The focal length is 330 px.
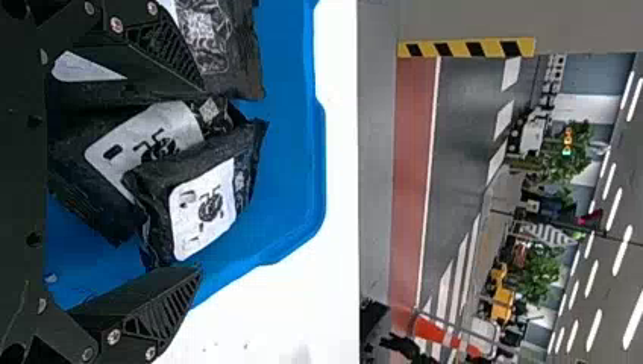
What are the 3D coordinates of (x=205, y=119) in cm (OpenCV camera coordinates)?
(-8.3, -4.4, 23.3)

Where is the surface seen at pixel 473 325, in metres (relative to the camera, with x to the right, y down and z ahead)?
(3.788, 3.611, 8.120)

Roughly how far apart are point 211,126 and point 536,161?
929.2 centimetres

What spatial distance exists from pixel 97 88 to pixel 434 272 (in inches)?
180.56

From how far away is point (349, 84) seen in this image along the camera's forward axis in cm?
45.1

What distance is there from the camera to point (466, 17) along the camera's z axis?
189.6 cm

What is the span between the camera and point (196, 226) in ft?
0.724

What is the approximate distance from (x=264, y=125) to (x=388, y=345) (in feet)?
6.465

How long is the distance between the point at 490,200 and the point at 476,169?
2.003m

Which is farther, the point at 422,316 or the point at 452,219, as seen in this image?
the point at 452,219

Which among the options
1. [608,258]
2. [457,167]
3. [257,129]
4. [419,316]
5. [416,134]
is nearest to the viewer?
[257,129]

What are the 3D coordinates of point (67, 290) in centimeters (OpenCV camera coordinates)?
(-15.9, 6.9, 20.3)

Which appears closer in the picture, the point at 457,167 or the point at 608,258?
the point at 457,167

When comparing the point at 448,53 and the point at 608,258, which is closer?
the point at 448,53

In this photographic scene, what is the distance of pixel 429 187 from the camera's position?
3.525 meters

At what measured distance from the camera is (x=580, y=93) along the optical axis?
33.567 ft

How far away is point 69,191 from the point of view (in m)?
0.199

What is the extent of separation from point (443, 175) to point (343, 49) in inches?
146.69

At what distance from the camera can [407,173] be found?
2923 millimetres

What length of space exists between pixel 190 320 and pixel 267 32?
270 millimetres

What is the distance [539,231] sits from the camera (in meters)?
10.065

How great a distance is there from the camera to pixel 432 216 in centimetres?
381.6

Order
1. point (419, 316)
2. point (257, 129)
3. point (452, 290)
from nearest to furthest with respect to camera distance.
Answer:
point (257, 129)
point (419, 316)
point (452, 290)
